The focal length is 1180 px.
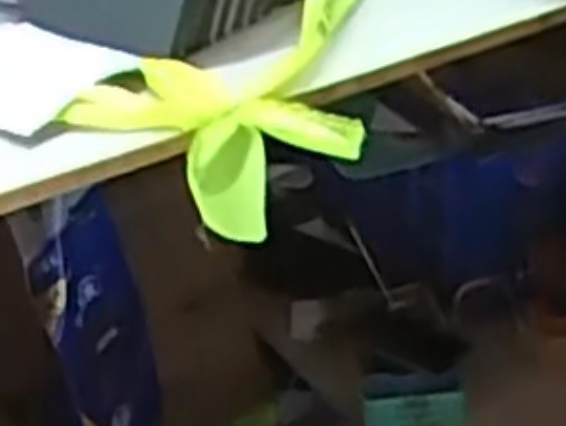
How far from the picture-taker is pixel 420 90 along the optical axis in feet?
4.668

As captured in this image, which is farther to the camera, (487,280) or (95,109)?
(487,280)

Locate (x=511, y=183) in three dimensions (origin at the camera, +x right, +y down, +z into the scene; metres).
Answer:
(0.285, -0.036, 1.468)

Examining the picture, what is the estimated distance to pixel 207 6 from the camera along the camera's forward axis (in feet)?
3.376

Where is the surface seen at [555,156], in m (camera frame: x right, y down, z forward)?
(0.337, -0.069, 1.461)

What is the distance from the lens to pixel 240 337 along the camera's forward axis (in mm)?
1703

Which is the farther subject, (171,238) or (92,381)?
(171,238)

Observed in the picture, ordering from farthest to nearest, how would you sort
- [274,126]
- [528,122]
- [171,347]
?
[171,347], [528,122], [274,126]

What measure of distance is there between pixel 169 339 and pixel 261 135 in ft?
2.431

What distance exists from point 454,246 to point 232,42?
1.875 ft

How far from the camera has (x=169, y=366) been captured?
163.3cm

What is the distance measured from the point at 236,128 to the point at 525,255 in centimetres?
65.8

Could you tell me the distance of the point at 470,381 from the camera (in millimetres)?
1514

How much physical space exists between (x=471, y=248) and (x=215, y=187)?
2.142 feet

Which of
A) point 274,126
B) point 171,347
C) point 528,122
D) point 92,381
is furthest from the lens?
point 171,347

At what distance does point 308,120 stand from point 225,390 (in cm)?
80.8

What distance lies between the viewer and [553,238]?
1.496 meters

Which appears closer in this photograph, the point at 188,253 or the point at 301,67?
the point at 301,67

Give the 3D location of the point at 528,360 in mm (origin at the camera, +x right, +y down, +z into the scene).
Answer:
(321, 192, 1530)

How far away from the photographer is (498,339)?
5.001 ft

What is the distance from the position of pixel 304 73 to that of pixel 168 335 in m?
0.739

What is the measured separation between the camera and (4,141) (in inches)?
41.45

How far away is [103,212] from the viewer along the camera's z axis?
3.972ft
